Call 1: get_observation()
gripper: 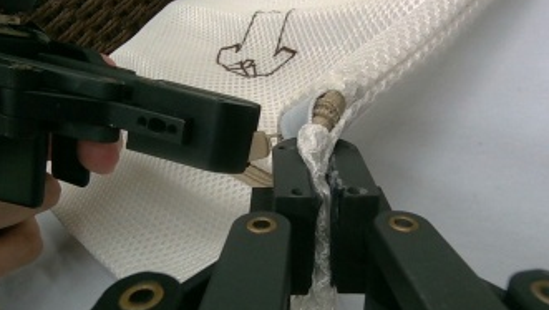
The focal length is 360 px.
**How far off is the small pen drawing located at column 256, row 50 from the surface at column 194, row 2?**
~130mm.

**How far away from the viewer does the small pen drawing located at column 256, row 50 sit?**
~243mm.

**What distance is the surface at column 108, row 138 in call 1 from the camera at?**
~124mm.

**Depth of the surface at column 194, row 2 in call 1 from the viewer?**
~335mm.

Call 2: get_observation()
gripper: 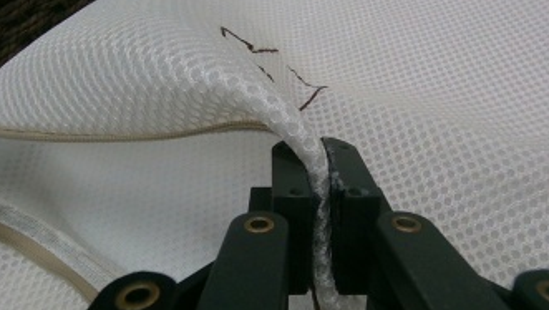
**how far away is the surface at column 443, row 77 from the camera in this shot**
~182mm.

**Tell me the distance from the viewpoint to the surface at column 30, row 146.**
~161mm.

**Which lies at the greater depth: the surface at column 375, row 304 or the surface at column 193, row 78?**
The surface at column 193, row 78.

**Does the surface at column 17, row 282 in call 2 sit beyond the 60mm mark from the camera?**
Yes.

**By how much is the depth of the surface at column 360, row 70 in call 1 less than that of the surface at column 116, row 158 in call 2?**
29mm.

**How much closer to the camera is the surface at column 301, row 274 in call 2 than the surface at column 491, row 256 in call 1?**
39mm.

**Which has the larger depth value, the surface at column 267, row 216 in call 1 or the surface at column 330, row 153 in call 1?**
The surface at column 330, row 153 in call 1.

